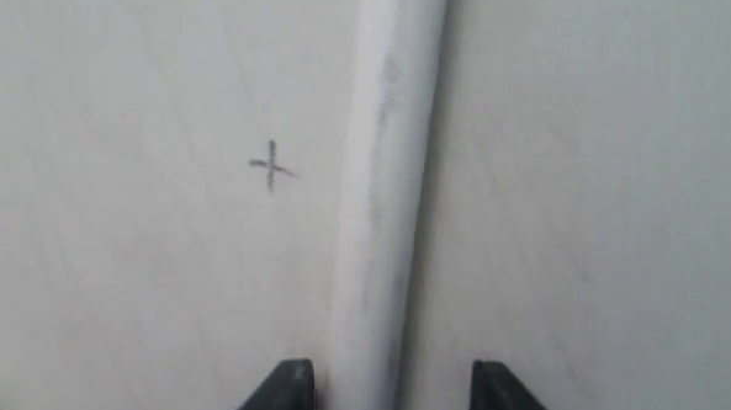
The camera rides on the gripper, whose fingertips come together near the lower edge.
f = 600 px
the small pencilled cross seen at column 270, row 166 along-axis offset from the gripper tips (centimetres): 1.1
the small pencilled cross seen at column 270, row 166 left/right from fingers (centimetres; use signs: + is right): -2.5
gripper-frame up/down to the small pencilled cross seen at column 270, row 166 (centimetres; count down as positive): -4.5
